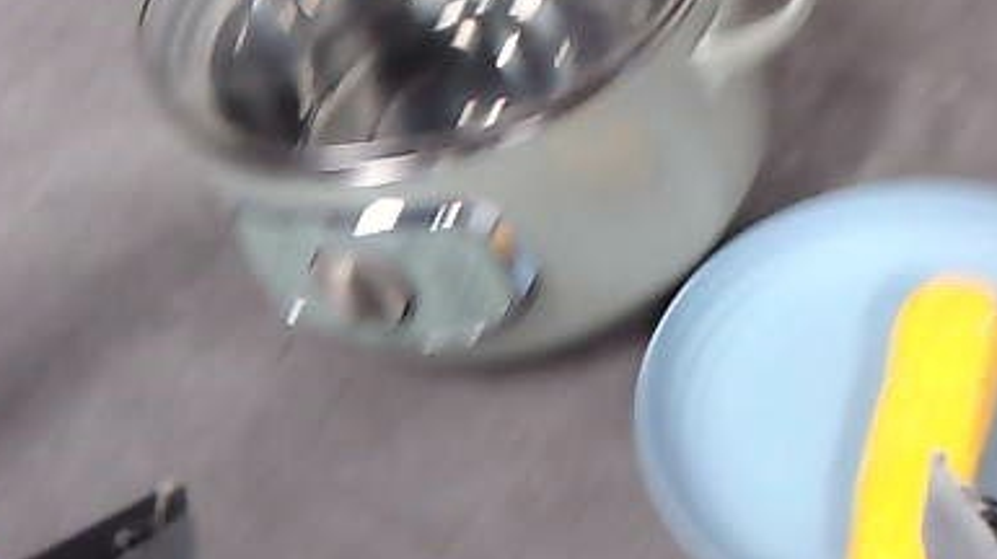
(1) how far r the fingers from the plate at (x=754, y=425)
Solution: I estimate 32.5 cm.
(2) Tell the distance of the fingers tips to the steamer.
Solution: approx 44.8 cm
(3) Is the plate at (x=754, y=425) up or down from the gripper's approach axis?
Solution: It's down in the gripper's frame.
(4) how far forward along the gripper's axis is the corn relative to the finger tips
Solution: Roughly 23.4 cm ahead of the tips.
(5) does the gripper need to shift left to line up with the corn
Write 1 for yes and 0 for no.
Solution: 0
